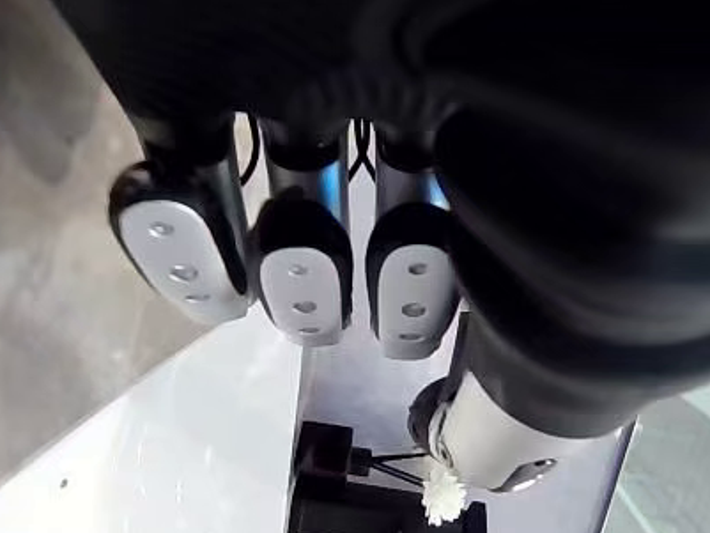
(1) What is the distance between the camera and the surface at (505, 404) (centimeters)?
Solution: ~7.5 centimeters
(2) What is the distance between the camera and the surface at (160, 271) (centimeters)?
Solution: ~11.0 centimeters
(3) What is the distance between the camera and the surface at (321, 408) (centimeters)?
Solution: ~47.2 centimeters
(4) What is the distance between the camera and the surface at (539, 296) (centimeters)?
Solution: ~5.9 centimeters
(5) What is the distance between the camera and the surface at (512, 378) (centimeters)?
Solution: ~6.8 centimeters
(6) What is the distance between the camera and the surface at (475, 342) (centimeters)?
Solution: ~7.4 centimeters
